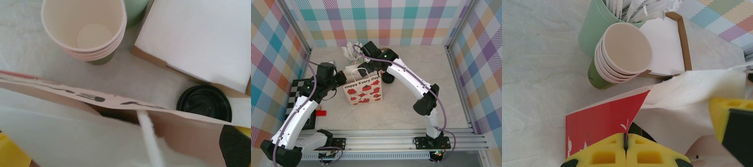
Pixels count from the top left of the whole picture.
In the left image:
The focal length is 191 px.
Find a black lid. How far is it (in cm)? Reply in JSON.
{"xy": [203, 102], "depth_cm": 32.3}
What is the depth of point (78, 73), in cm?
34.4
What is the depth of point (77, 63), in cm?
34.7
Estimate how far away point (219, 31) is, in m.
0.324
